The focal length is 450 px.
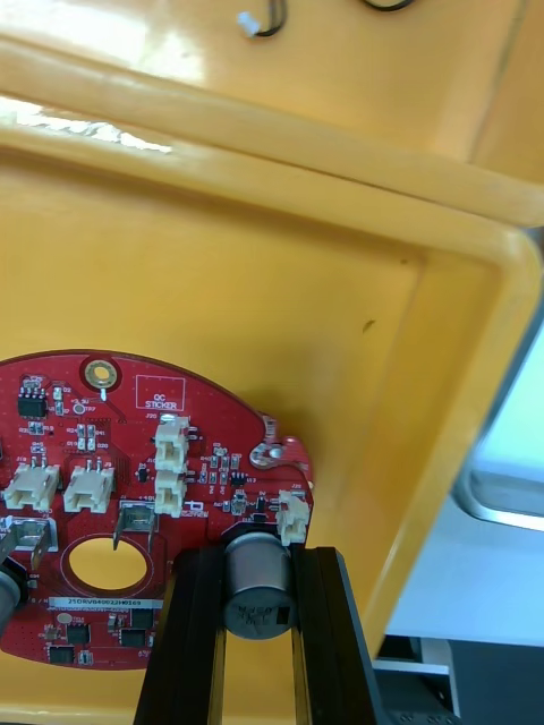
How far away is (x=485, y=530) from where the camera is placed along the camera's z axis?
0.997 ft

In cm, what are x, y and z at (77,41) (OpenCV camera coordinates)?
(-7.8, -13.2, 18.7)

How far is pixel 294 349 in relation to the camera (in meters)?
0.245

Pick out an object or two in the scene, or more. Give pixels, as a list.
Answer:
- grey cylinder [257,590]
- round red circuit board [125,476]

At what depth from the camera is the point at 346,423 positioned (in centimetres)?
26.5

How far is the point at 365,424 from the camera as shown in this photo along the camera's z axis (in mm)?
266

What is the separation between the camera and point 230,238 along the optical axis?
0.221 m

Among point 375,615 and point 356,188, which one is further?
point 375,615

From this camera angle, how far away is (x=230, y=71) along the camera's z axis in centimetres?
19.6

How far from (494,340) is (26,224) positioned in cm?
21.6

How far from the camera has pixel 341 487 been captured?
28.0 centimetres

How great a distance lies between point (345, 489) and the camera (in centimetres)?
28.1

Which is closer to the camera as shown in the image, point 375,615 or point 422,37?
point 422,37

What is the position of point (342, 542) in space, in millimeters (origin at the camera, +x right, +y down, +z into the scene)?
(51, 118, 275)

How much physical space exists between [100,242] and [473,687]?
0.699m

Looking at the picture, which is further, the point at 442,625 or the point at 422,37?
the point at 442,625

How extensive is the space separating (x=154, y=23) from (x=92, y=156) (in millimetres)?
85
